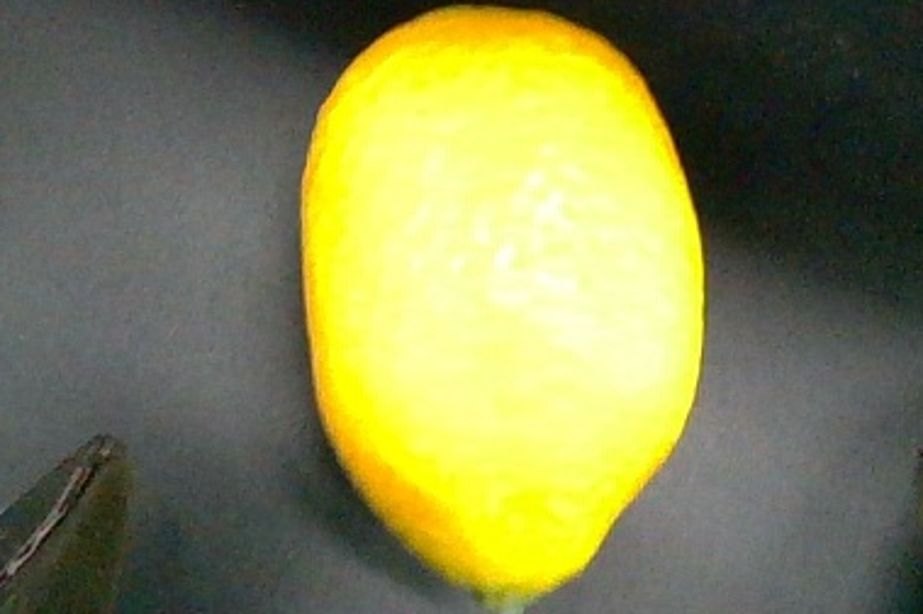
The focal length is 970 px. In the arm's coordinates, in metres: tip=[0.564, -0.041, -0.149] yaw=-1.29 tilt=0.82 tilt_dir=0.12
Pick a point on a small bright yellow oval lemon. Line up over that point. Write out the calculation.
Small bright yellow oval lemon: pixel (502, 303)
Going straight down, the gripper lands at: (466, 483)
Offset right in the picture ≈ 0.003 m
Offset up in the picture ≈ 0.022 m
Picture right, in the arm's axes = (cos(yaw), sin(yaw)) = (cos(-1.29), sin(-1.29)) = (0.277, -0.961)
Picture up, in the arm's axes = (-sin(yaw), cos(yaw)) = (0.961, 0.277)
Move = offset right × picture right + offset up × picture up = 0.003 × (0.277, -0.961) + 0.022 × (0.961, 0.277) = (0.022, 0.003) m
Target = tip + move = (0.564, -0.041) + (0.022, 0.003) = (0.586, -0.038) m
Distance to move = √(0.022² + 0.003²) = 0.022 m
Already lined up (within 0.02 m)? 0.022 ≥ 0.02, so no
